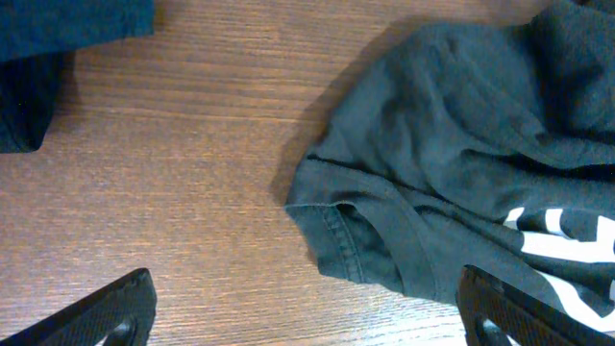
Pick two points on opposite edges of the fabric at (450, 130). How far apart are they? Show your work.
Real span ≈ 17.9 cm
Edge pixels: (450, 25), (450, 303)
Apparent span = 303 − 25 = 278 px
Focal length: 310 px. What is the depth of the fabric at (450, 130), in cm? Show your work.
Depth = focal length × real span ÷ apparent span = 310 × 17.9 ÷ 278 = 20.0 cm
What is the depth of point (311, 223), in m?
0.19
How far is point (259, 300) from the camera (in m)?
0.19
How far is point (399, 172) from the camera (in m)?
0.20
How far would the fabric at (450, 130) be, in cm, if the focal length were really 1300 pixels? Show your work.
Depth = focal length × real span ÷ apparent span = 1300 × 17.9 ÷ 278 = 83.7 cm
